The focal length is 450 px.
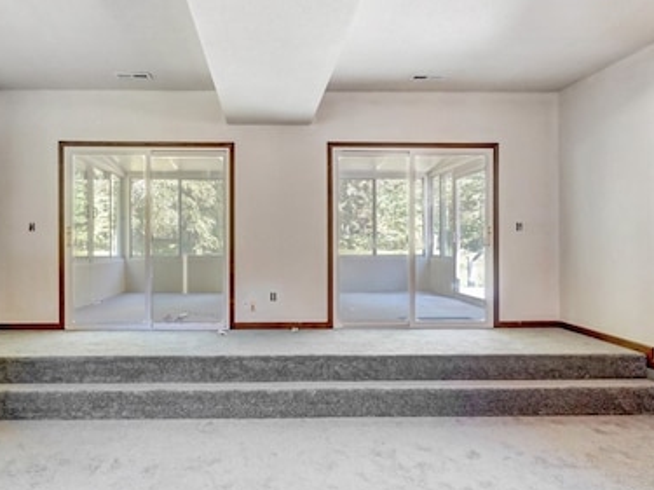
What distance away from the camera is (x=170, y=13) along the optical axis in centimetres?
311

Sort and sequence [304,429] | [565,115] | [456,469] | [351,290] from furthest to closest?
1. [351,290]
2. [565,115]
3. [304,429]
4. [456,469]

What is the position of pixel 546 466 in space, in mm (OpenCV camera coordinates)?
(1353, 1385, 2963)

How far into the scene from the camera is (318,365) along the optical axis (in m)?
3.94

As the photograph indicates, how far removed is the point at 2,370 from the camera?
356 centimetres

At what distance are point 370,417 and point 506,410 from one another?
3.63 ft

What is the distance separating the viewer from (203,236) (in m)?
5.71

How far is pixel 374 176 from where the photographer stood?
854 cm

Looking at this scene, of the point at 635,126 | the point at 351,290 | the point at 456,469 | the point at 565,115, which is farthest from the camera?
the point at 351,290

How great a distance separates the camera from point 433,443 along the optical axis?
10.6 ft

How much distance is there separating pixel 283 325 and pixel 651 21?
4.24 m

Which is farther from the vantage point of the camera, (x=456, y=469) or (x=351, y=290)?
(x=351, y=290)

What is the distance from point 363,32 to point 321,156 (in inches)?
71.3

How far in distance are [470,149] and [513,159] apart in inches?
20.2

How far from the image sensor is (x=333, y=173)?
17.2 feet

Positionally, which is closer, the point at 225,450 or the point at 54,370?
the point at 225,450

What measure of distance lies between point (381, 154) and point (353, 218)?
3.04 metres

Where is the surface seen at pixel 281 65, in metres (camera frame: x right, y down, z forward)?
(-0.35, -1.32, 3.28)

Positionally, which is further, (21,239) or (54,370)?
(21,239)

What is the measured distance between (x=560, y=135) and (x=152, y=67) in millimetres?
4564

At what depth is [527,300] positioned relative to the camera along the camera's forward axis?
216 inches

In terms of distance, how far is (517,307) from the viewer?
17.9 ft

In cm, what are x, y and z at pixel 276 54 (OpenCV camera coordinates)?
(-37, -132, 308)
